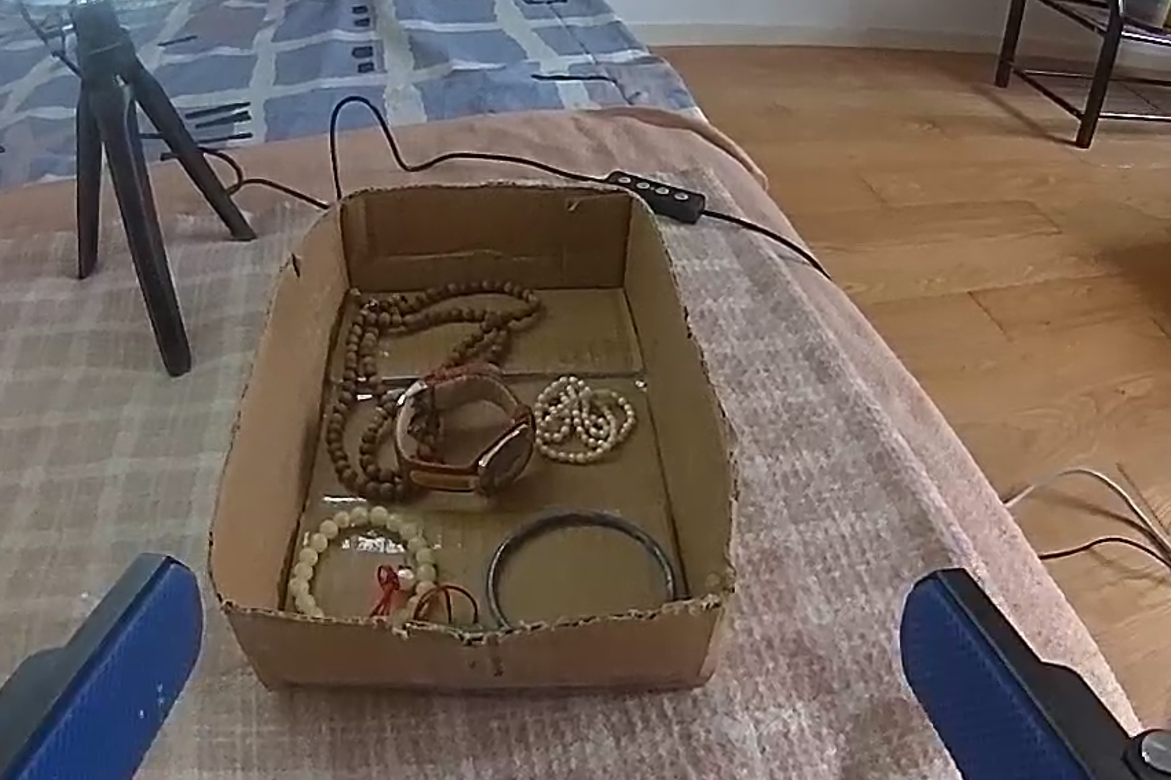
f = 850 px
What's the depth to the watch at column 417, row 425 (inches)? about 14.5 in
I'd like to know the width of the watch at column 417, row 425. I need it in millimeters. about 62 mm
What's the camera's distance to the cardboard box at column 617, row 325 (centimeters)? about 44.2 cm
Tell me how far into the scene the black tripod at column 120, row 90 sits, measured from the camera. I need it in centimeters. about 39.4 cm
